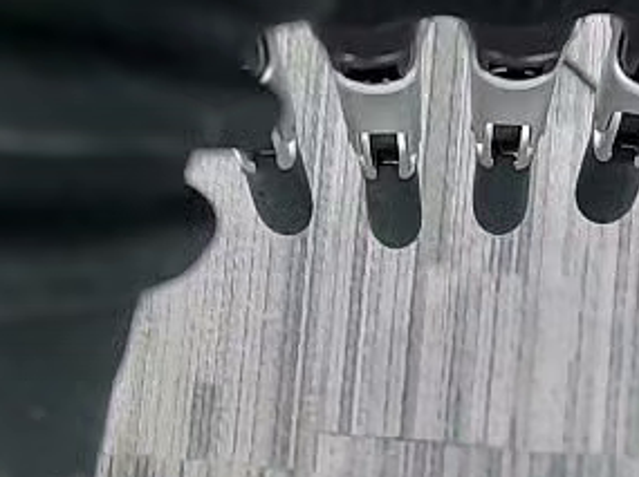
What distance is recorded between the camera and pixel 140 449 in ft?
2.081

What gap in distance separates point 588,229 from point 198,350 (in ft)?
1.203

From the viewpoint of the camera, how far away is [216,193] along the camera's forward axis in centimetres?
68.7

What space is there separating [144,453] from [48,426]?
0.617 meters

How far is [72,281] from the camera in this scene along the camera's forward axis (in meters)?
0.056

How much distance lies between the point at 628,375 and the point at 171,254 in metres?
0.604

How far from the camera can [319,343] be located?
0.633 m

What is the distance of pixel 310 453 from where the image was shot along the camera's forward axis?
607 mm

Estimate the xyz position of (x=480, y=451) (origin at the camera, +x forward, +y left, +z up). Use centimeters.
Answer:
(58.8, -14.0, -18.4)

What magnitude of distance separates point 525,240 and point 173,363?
13.33 inches

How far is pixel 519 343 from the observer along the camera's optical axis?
607mm

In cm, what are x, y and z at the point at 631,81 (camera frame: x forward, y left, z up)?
(13.3, -5.6, 2.8)

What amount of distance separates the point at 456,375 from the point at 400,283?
9.7 centimetres

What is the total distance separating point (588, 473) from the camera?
1.876 feet

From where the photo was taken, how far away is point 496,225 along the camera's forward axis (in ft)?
0.657

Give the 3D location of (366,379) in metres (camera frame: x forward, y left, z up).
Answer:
(0.618, -0.041, -0.125)

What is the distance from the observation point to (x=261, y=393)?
0.629 metres

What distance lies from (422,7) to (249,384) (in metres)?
0.574
